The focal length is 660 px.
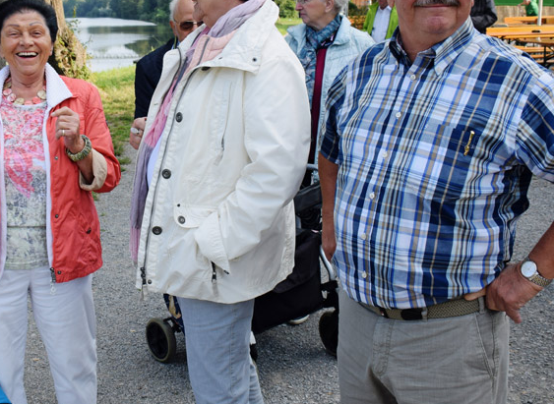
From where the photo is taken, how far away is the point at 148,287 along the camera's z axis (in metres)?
2.33

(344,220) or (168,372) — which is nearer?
(344,220)

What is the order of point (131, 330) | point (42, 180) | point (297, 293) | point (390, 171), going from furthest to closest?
point (131, 330) > point (297, 293) > point (42, 180) > point (390, 171)

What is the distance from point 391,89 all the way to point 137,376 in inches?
98.9

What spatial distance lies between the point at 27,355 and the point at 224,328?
2.14m

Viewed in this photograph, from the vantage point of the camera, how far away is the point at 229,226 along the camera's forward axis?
6.93 ft

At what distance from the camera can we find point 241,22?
7.19ft

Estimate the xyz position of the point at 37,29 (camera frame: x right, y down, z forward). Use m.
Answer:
(-1.01, -0.73, 2.76)

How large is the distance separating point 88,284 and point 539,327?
276 centimetres

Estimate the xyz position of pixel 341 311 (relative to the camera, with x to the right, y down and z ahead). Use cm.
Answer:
(21, 36, 215)

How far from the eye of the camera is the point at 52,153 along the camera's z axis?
273 cm

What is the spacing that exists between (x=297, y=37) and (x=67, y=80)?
1991mm

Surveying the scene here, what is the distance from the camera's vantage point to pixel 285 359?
387 centimetres

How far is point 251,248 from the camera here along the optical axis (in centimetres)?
216

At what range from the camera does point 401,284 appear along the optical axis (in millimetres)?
1839

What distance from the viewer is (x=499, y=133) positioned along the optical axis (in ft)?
5.64

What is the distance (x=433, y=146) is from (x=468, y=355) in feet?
1.95

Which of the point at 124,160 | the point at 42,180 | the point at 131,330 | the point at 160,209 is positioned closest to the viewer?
the point at 160,209

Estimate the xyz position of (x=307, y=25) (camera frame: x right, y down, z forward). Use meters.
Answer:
(0.21, -1.19, 4.40)

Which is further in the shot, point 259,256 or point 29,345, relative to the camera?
point 29,345

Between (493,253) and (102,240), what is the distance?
4591mm

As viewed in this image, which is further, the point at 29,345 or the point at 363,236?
the point at 29,345

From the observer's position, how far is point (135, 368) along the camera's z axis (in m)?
3.83
